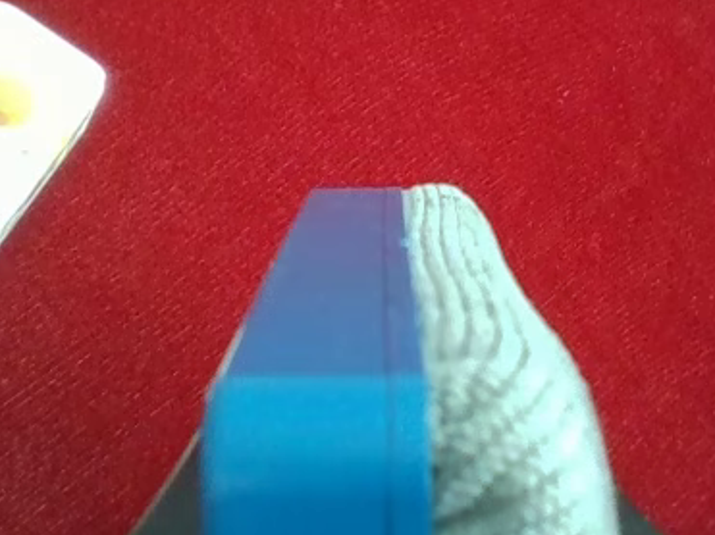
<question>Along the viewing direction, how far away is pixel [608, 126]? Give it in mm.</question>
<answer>Roughly 453 millimetres.</answer>
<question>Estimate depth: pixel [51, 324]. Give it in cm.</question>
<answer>Roughly 35.2 centimetres.</answer>
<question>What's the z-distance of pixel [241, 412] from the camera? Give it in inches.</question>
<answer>Roughly 2.9 inches.</answer>
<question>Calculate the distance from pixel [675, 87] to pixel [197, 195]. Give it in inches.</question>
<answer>Roughly 8.1 inches.</answer>
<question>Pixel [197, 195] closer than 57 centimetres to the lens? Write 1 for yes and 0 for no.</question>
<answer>1</answer>
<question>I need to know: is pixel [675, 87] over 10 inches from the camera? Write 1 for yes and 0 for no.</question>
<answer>1</answer>
